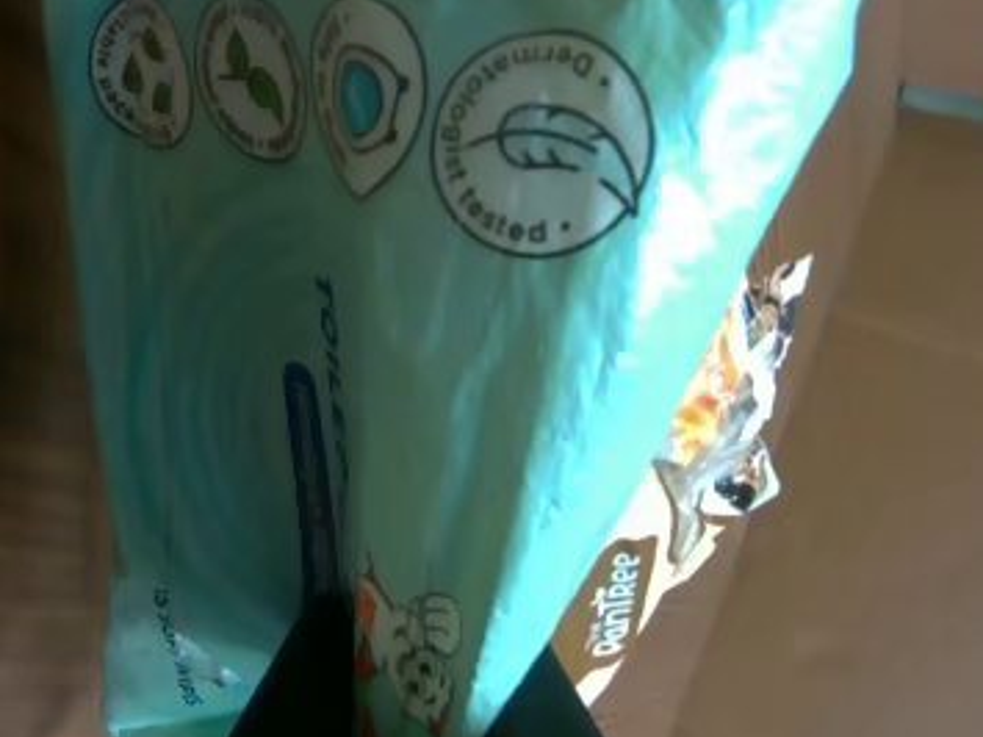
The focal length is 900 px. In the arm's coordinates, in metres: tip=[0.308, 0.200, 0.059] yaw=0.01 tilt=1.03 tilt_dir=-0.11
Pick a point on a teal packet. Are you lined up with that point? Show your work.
Teal packet: at (455, 42)
Where the gripper would land if it went straight down: (45, 449)
Offset right in the picture ≈ 0.001 m
Offset up in the picture ≈ 0.063 m
Picture right, in the arm's axes = (cos(yaw), sin(yaw)) = (cos(0.01), sin(0.01)) = (1.000, 0.010)
Picture up, in the arm's axes = (-sin(yaw), cos(yaw)) = (-0.010, 1.000)
Move = offset right · picture right + offset up · picture up = 0.001 · (1.000, 0.010) + 0.063 · (-0.010, 1.000) = (0.000, 0.063) m
New position = tip + move = (0.308, 0.200) + (0.000, 0.063) = (0.308, 0.263) m
Length of the move = √(0.000² + 0.063²) = 0.063 m
Lined up (within 0.02 m)? 0.063 ≥ 0.02, so no
